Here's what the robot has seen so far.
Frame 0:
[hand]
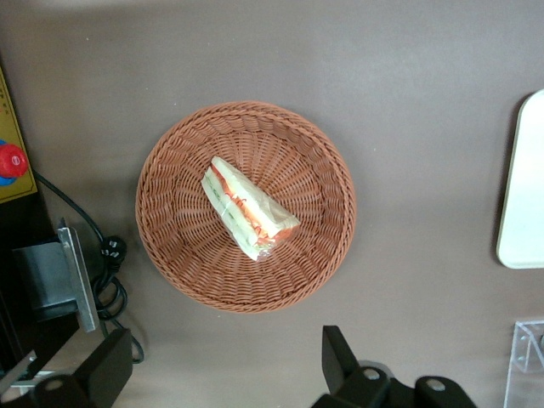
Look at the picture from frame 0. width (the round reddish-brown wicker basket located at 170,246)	0.294 metres
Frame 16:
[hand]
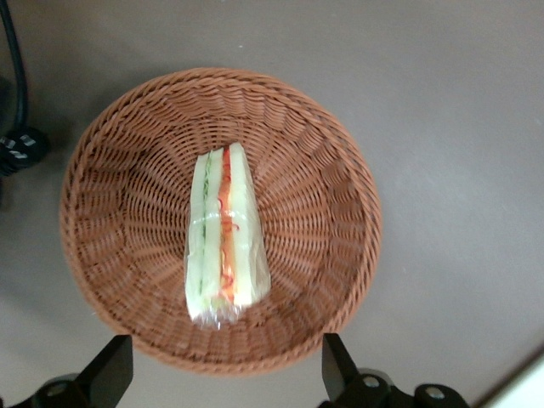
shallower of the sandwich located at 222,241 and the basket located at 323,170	the sandwich
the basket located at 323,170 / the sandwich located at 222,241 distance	0.130 metres
